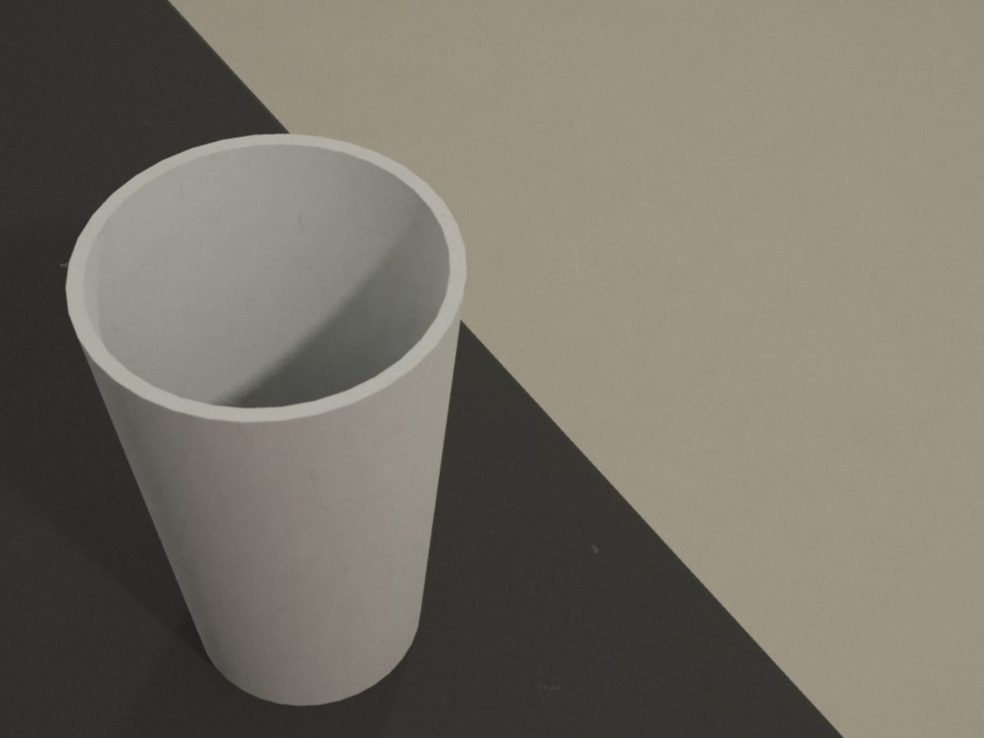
What's the depth of the cup at (278, 325) in this frame?
[A] 18.3 cm
[B] 38.4 cm
[C] 80.7 cm
[D] 8.7 cm
=> [B]
Which has more distance from the camera: the point at (610, 368) or the point at (293, 517)?
[A] the point at (610, 368)
[B] the point at (293, 517)
=> [A]
which is deeper the point at (836, 218) or the point at (281, 480)
[A] the point at (281, 480)
[B] the point at (836, 218)
=> [B]
Between the point at (246, 676) and the point at (269, 441), which is further from where the shot was taken?
[A] the point at (246, 676)
[B] the point at (269, 441)
=> [A]
how far away is the point at (70, 470) from the camera in this shot
[A] 116.2 cm
[B] 44.1 cm
[C] 71.6 cm
=> [B]
